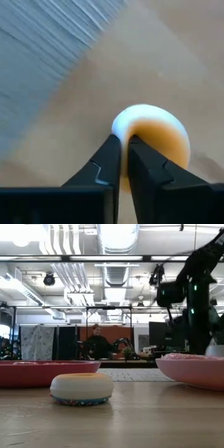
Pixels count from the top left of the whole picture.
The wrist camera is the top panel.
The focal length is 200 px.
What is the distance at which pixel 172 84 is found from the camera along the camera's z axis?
12.8cm

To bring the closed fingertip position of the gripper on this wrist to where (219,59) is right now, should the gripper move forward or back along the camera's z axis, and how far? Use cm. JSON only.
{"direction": "forward", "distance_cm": 2.1}

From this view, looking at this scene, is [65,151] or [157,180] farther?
[65,151]

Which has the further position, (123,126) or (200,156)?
(200,156)

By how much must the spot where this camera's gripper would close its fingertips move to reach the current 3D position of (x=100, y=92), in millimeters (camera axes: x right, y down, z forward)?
(-14, -29, 9)

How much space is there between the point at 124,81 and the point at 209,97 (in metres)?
0.06

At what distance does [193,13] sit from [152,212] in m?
0.11

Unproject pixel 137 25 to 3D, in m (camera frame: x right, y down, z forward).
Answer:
(0.014, -0.048, 0.114)

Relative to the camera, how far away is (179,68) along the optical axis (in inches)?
4.96

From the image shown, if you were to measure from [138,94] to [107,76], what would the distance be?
0.073 ft

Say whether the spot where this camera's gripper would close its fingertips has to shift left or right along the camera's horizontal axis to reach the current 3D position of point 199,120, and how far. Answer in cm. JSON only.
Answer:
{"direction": "right", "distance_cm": 5.2}

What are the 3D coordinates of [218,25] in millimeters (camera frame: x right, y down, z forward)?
(65, -53, 125)

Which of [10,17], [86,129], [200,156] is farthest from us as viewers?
[200,156]

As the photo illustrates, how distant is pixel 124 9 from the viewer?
0.361 ft

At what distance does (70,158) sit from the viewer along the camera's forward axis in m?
0.12

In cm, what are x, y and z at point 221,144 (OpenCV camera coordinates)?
(7.9, 2.4, 14.9)

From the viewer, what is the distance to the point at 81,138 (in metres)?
0.12

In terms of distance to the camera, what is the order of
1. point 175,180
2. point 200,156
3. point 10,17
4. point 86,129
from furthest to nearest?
point 200,156, point 86,129, point 10,17, point 175,180

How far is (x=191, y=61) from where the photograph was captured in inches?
4.98

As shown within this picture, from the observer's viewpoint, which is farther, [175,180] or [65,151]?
[65,151]

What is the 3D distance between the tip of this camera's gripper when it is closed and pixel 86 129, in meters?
0.03

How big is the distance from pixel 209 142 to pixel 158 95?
0.06m

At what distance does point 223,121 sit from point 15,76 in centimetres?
13.7

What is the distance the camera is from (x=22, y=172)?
0.390 ft

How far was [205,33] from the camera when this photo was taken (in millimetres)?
124

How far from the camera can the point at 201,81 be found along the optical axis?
0.13m
